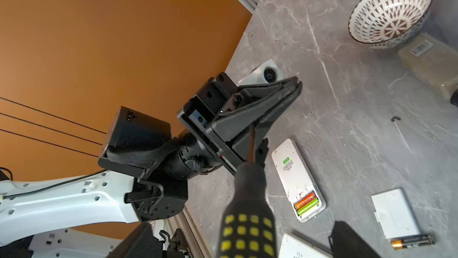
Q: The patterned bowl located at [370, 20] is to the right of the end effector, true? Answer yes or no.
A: yes
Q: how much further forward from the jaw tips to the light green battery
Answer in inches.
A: 7.4 in or so.
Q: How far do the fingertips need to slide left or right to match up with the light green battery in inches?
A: About 4.5 in right.
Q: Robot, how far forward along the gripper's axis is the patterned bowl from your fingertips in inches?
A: About 13.8 in, forward only.
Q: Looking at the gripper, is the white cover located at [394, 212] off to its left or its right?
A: Should be right.
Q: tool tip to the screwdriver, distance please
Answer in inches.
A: The gap is 0.7 in.
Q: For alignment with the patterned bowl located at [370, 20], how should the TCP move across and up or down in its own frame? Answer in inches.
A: Go 9.3 in right and 1.9 in up.
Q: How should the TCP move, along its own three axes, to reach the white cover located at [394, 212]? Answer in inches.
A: It's 7.9 in right, 5.8 in down and 5.0 in forward in the gripper's frame.
